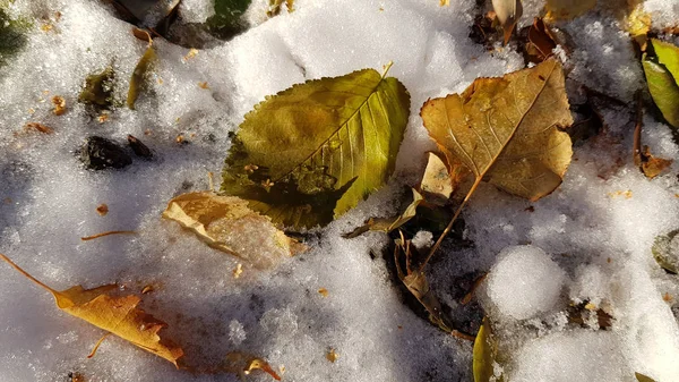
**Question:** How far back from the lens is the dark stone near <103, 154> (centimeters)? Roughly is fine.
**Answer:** 26 cm.

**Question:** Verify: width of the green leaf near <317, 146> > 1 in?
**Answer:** Yes.

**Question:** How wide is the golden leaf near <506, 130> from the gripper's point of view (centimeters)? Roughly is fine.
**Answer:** 5 cm.

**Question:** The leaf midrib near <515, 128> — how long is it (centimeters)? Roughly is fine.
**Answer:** 5 cm.

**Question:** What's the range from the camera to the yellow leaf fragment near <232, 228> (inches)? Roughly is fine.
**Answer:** 10 in.

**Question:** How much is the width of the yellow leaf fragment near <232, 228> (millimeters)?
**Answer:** 19 mm.

